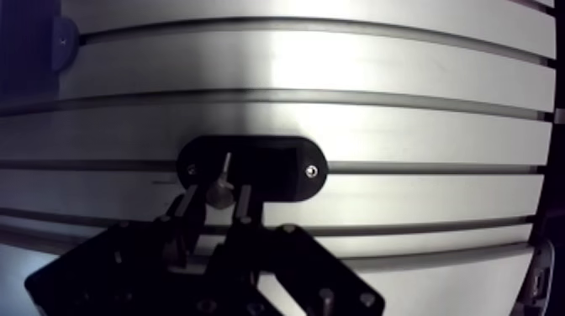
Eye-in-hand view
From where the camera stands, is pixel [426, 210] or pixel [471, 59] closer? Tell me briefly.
Looking at pixel [426, 210] and pixel [471, 59], what sits nearer the lens is pixel [471, 59].
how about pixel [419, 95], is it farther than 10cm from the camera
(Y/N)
Y.
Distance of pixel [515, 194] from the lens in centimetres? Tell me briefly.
In camera coordinates, pixel [515, 194] has a depth of 23.3cm.
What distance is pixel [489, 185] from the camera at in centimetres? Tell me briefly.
Seen from the camera, pixel [489, 185] lies at a depth of 23.1cm.
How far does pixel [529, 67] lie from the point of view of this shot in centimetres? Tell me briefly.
Pixel [529, 67] appears at a camera distance of 20.4cm.
